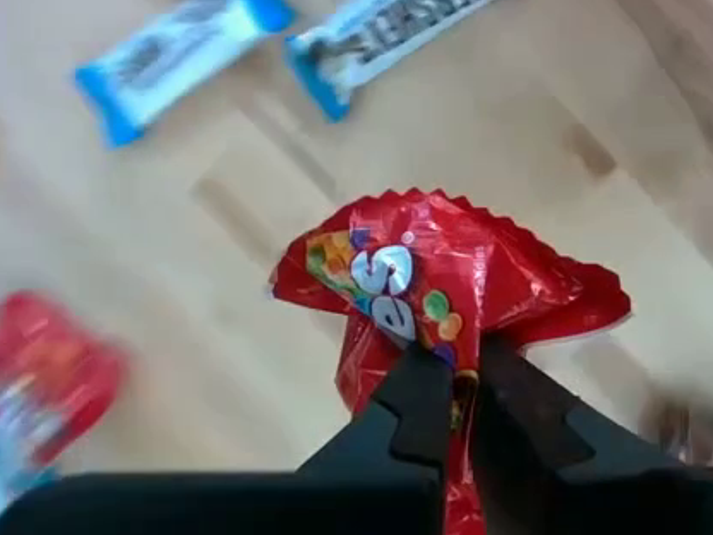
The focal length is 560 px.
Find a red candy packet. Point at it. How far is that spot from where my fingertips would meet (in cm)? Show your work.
Where the fingertips would meet: pixel (469, 359), depth ≈ 10.9 cm
Red candy packet: pixel (43, 384), depth ≈ 25.2 cm
Forward = object depth - fingertip depth = 25.2 - 10.9 = 14.3 cm
Right of the fingertips ≈ -18.0 cm
Down from the fingertips ≈ 3.6 cm
Distance = √(forward² + right² + down²) = √(14.3² + (-18.0)² + 3.6²) = 23.3 cm
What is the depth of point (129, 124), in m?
0.223
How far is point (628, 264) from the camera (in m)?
0.207
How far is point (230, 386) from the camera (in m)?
0.257
